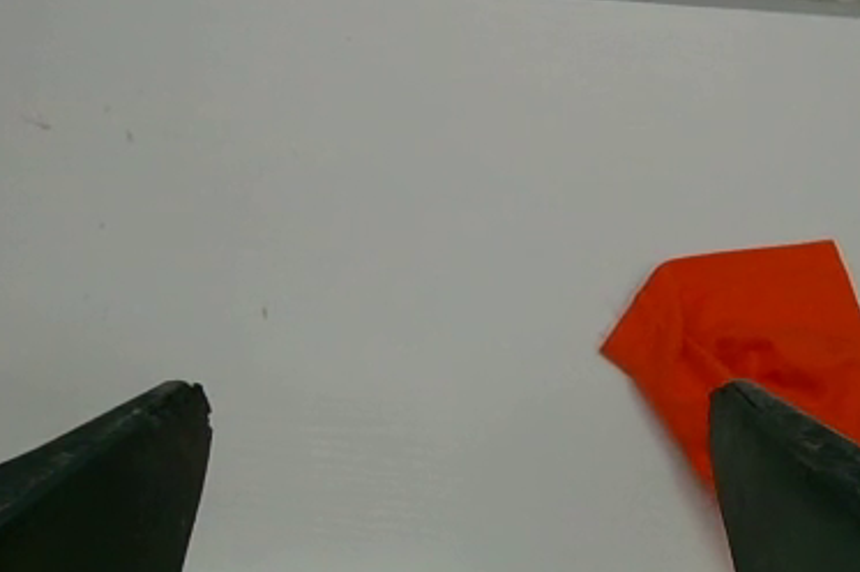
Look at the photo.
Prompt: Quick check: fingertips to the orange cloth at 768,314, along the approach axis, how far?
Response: I'd say 203 millimetres.

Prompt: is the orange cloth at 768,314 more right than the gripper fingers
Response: Yes

